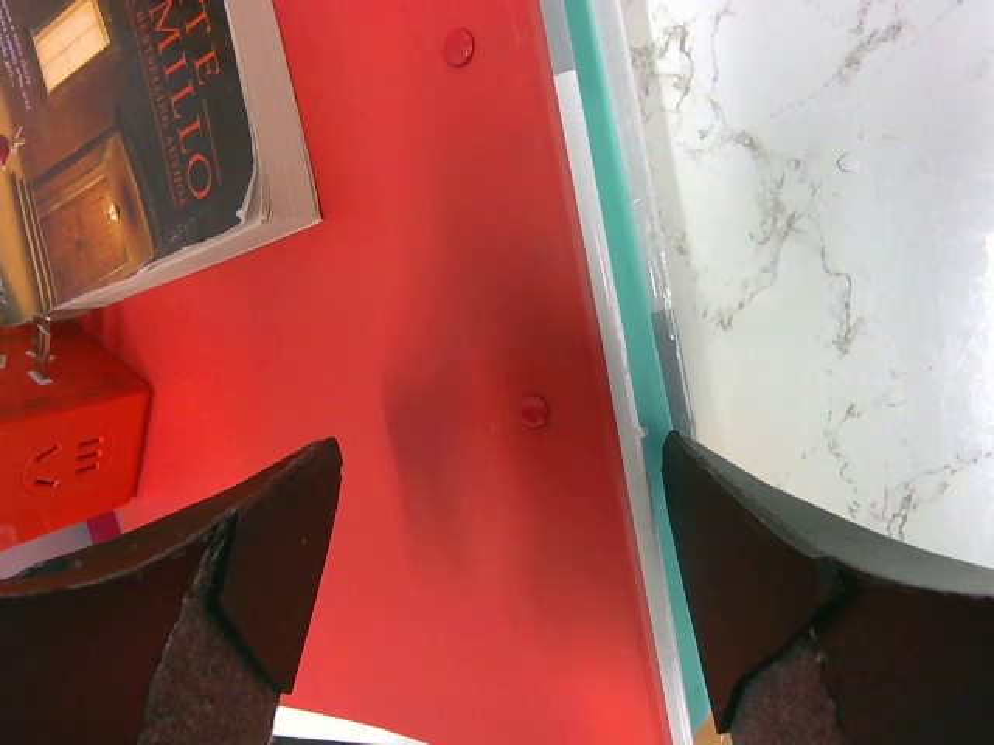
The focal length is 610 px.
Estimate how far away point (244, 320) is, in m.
0.202
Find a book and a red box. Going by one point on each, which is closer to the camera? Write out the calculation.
Book: pixel (152, 148), depth ~ 18.0 cm
Red box: pixel (70, 430), depth ~ 21.7 cm
Compare the depths: 18.0 < 21.7
Answer: book
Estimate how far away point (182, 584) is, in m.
0.077
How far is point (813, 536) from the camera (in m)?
0.085
